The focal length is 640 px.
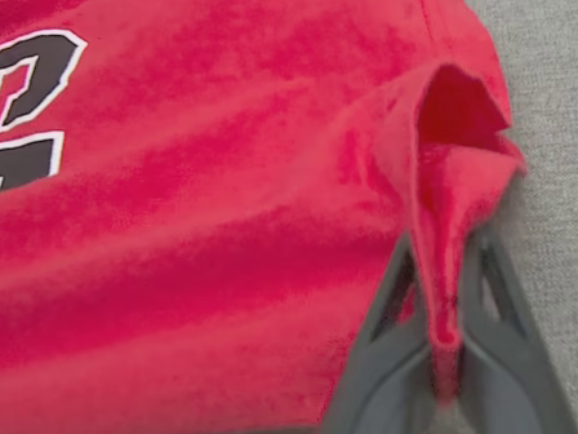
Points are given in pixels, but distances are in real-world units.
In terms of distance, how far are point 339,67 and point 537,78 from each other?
58mm

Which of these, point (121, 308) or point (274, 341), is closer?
point (274, 341)

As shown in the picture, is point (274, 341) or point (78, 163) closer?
point (274, 341)

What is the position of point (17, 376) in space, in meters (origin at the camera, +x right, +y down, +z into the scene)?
(-0.056, 0.033, 0.157)

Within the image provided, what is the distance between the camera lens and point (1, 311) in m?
0.16

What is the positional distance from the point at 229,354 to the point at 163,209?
0.169 ft

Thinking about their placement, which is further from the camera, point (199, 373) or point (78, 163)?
point (78, 163)

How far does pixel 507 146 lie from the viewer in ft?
0.49

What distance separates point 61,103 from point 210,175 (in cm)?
6.7

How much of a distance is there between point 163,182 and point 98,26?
0.08 meters

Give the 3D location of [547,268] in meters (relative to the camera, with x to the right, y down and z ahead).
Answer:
(0.057, 0.012, 0.136)

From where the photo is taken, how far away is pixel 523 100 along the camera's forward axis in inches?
6.60

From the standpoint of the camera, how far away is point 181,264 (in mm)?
148

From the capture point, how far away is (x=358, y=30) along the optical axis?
184mm

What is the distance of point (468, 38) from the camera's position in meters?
0.17

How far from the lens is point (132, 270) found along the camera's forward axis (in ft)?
0.50

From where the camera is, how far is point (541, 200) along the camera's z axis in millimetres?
146

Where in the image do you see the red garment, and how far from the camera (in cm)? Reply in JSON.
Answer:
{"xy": [155, 235], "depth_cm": 15.2}
